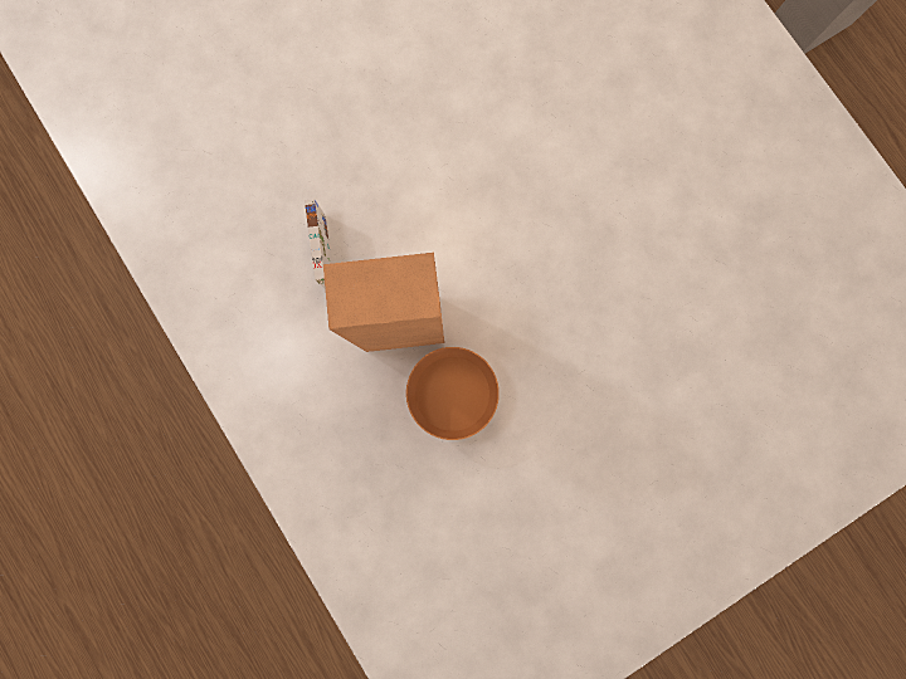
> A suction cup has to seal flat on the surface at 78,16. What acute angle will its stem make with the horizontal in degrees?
90°
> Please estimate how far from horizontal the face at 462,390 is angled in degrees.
0°
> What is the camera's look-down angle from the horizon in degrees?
84°
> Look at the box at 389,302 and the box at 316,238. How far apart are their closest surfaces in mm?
45 millimeters
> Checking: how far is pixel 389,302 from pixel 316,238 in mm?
239 millimeters
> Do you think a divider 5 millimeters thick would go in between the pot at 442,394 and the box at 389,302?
Yes
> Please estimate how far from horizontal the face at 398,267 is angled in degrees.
0°
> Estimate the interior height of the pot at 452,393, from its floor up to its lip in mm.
48 millimeters
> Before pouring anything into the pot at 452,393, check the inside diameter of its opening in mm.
115 millimeters
